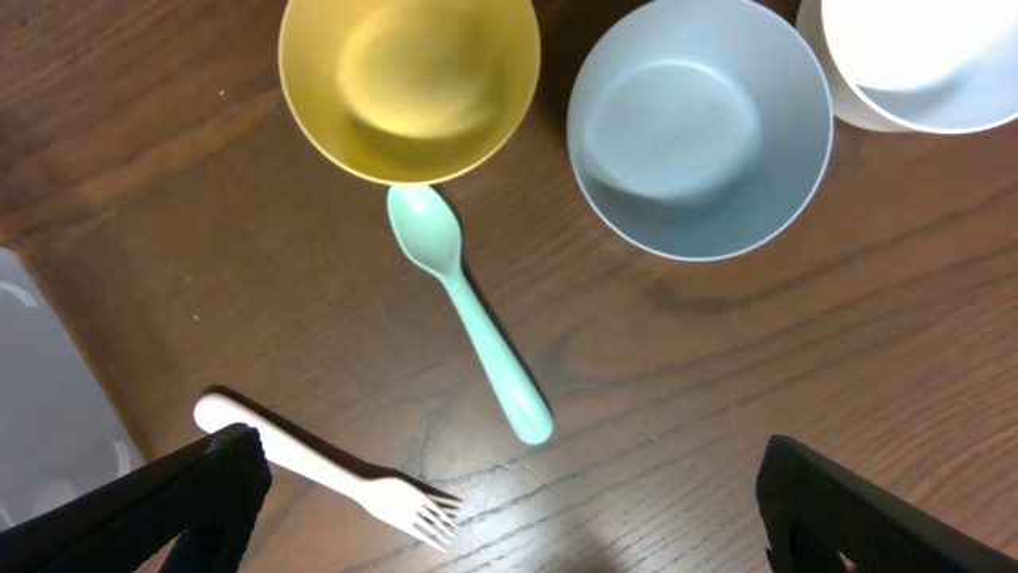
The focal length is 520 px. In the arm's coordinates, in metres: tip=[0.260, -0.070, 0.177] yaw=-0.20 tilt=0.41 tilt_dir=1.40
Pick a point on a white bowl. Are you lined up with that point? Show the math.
White bowl: pixel (921, 58)
Going straight down, the gripper lands at: (510, 340)
Gap right in the picture ≈ 0.217 m
Gap up in the picture ≈ 0.153 m
Picture right, in the arm's axes = (cos(yaw), sin(yaw)) = (cos(-0.20), sin(-0.20)) = (0.980, -0.199)
Picture up, in the arm's axes = (-sin(yaw), cos(yaw)) = (0.199, 0.980)
Move = gap right · picture right + gap up · picture up = 0.217 · (0.980, -0.199) + 0.153 · (0.199, 0.980) = (0.243, 0.107) m
Target = tip + move = (0.260, -0.070) + (0.243, 0.107) = (0.503, 0.037) m
Length of the move = √(0.243² + 0.107²) = 0.266 m
Lined up (within 0.02 m)? 0.266 ≥ 0.02, so no
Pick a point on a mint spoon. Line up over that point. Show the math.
Mint spoon: pixel (470, 319)
Going straight down, the gripper lands at: (510, 340)
Gap right in the picture ≈ -0.022 m
Gap up in the picture ≈ 0.012 m
Picture right, in the arm's axes = (cos(yaw), sin(yaw)) = (cos(-0.20), sin(-0.20)) = (0.980, -0.199)
Picture up, in the arm's axes = (-sin(yaw), cos(yaw)) = (0.199, 0.980)
Move = gap right · picture right + gap up · picture up = -0.022 · (0.980, -0.199) + 0.012 · (0.199, 0.980) = (-0.019, 0.016) m
Target = tip + move = (0.260, -0.070) + (-0.019, 0.016) = (0.241, -0.054) m
Length of the move = √((-0.019)² + 0.016²) = 0.025 m
Lined up before moving (within 0.02 m)? 0.025 ≥ 0.02, so no
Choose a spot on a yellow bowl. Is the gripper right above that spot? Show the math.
Yellow bowl: pixel (411, 83)
Going straight down, the gripper lands at: (510, 340)
Gap right in the picture ≈ -0.054 m
Gap up in the picture ≈ 0.138 m
Picture right, in the arm's axes = (cos(yaw), sin(yaw)) = (cos(-0.20), sin(-0.20)) = (0.980, -0.199)
Picture up, in the arm's axes = (-sin(yaw), cos(yaw)) = (0.199, 0.980)
Move = gap right · picture right + gap up · picture up = -0.054 · (0.980, -0.199) + 0.138 · (0.199, 0.980) = (-0.025, 0.146) m
Target = tip + move = (0.260, -0.070) + (-0.025, 0.146) = (0.235, 0.076) m
Length of the move = √((-0.025)² + 0.146²) = 0.148 m
Lined up (within 0.02 m)? 0.148 ≥ 0.02, so no
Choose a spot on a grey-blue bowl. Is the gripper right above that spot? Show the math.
Grey-blue bowl: pixel (699, 129)
Going straight down, the gripper lands at: (510, 340)
Gap right in the picture ≈ 0.100 m
Gap up in the picture ≈ 0.114 m
Picture right, in the arm's axes = (cos(yaw), sin(yaw)) = (cos(-0.20), sin(-0.20)) = (0.980, -0.199)
Picture up, in the arm's axes = (-sin(yaw), cos(yaw)) = (0.199, 0.980)
Move = gap right · picture right + gap up · picture up = 0.100 · (0.980, -0.199) + 0.114 · (0.199, 0.980) = (0.121, 0.092) m
Target = tip + move = (0.260, -0.070) + (0.121, 0.092) = (0.381, 0.022) m
Length of the move = √(0.121² + 0.092²) = 0.152 m
Lined up (within 0.02 m)? 0.152 ≥ 0.02, so no
